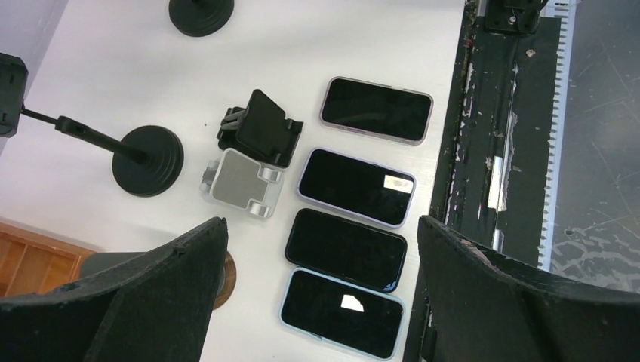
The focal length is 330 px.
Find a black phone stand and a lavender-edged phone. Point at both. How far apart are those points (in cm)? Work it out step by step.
Black phone stand: pixel (260, 133), depth ≈ 41.2 cm
Lavender-edged phone: pixel (352, 185), depth ≈ 43.9 cm
Difference in the image plane ≈ 13.4 cm
Depth difference = 43.9 - 41.2 = 2.7 cm
Distance = √(difference in the image plane² + depth difference²) = √(13.4² + 2.7²) = 13.7 cm
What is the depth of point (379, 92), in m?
0.46
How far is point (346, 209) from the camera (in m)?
0.43
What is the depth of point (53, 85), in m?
0.56
